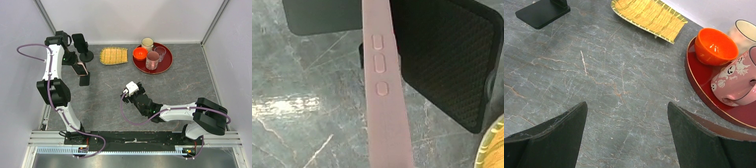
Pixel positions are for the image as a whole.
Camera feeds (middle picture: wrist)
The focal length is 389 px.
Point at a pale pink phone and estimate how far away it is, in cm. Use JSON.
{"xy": [385, 77], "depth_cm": 13.6}
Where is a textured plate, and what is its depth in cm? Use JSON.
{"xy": [450, 47], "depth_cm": 18.6}
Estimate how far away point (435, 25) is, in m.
0.190
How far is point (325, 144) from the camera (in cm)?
37.4
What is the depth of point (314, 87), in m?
0.326
